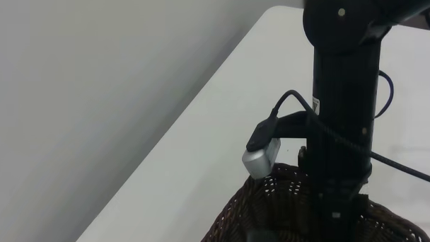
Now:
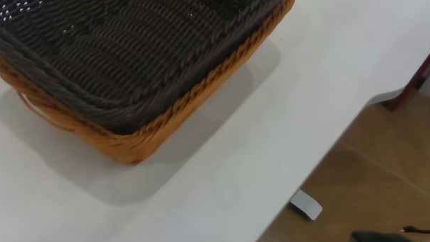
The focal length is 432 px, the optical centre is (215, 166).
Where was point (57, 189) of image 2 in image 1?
out of view
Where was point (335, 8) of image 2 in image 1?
out of view
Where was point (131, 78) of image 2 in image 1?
out of view
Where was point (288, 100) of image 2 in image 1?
out of view
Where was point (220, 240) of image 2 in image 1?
out of view
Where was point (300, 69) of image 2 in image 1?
out of view
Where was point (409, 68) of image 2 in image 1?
out of view
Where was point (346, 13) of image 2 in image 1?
out of view
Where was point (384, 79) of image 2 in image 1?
out of view
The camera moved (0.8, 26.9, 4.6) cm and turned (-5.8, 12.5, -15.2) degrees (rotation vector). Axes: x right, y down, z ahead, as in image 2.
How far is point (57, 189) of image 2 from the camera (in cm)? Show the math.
Same point in image 1: out of view, so can't triangulate
Estimated depth ~ 45.3 cm
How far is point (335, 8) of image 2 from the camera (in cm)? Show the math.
Same point in image 1: out of view, so can't triangulate
Estimated depth ~ 60.9 cm
